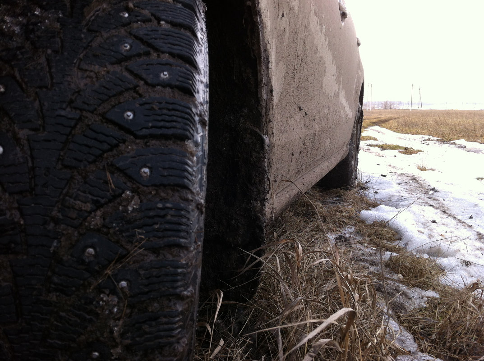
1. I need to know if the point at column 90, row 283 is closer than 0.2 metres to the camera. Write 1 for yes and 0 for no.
0
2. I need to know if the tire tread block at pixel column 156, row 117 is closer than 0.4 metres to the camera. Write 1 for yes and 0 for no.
1
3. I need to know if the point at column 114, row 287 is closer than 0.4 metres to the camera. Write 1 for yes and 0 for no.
1
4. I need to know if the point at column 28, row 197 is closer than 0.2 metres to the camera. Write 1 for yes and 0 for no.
0
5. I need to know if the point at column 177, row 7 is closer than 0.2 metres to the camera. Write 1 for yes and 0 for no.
0
